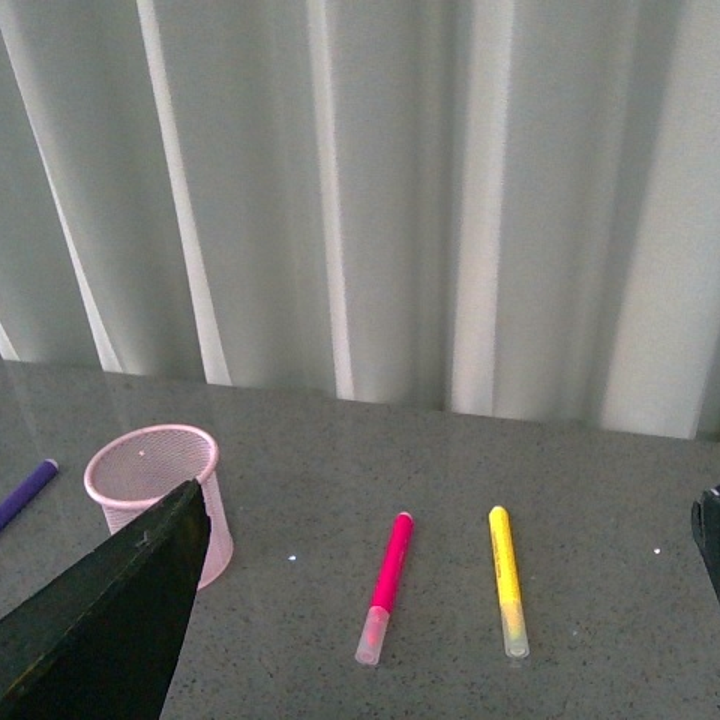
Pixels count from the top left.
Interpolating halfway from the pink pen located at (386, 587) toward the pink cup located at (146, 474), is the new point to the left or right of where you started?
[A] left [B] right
A
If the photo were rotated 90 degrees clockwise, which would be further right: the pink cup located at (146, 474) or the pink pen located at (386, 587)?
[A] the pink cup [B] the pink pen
A
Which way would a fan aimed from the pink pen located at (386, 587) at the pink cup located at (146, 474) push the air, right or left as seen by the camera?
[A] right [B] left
B
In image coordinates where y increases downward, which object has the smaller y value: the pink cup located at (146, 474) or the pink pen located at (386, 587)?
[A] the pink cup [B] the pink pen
A
